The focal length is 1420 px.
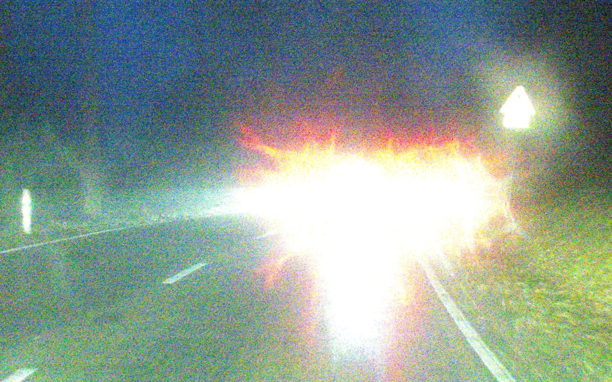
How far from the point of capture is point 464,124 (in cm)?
3460

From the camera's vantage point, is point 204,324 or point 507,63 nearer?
point 204,324

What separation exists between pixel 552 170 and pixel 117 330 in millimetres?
22857

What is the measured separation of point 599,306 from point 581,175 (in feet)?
67.4

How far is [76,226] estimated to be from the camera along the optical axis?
28.1 meters

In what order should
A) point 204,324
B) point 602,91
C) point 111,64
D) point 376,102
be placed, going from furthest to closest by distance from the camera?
1. point 111,64
2. point 602,91
3. point 376,102
4. point 204,324

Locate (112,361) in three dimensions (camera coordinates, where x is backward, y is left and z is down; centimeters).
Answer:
(-1094, 149, 130)

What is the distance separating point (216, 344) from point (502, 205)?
53.7 feet

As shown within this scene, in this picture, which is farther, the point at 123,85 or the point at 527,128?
the point at 123,85

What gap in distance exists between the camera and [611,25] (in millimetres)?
33968

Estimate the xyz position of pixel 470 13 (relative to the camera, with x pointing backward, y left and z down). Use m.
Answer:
(-34.42, -4.01, -4.29)

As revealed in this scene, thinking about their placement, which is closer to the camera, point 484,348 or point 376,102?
point 484,348

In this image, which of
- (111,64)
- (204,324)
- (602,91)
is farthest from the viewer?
(111,64)

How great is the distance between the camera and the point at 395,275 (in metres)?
25.7

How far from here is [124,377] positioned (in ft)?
32.9

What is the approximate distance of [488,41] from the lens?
3451 cm

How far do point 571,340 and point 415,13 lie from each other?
24028 millimetres

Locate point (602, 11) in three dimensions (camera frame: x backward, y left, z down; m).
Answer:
(-34.01, -7.12, -4.28)

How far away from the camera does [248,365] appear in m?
10.9

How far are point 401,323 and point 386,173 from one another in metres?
11.6

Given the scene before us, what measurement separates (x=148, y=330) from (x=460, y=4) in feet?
74.7

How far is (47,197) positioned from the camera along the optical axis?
2805 centimetres

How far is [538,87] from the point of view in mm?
34345
